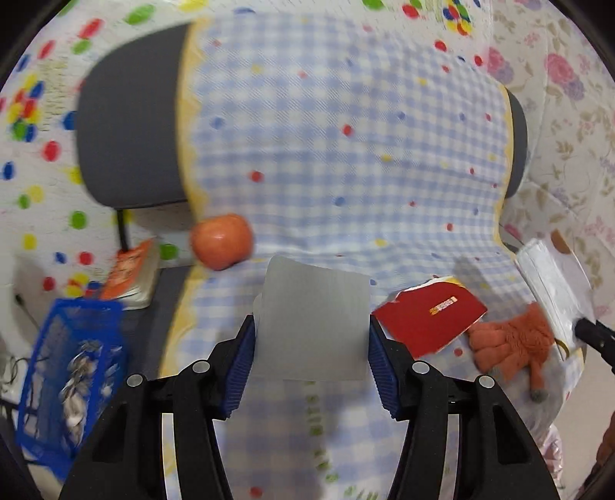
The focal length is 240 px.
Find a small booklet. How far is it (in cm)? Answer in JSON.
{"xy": [426, 315], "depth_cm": 22.2}
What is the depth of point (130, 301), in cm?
22.0
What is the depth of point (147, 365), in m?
0.18
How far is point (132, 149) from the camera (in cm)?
21.7
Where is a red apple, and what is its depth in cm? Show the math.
Location: (223, 240)
Edges: (211, 217), (233, 264)
Size in pixels = sqrt((233 - 211)**2 + (264 - 217)**2) = 52 px
Actual size ~ 6.3 cm
Depth = focal length * actual size / size in pixels = 240 * 6.3 / 52 = 29.1 cm
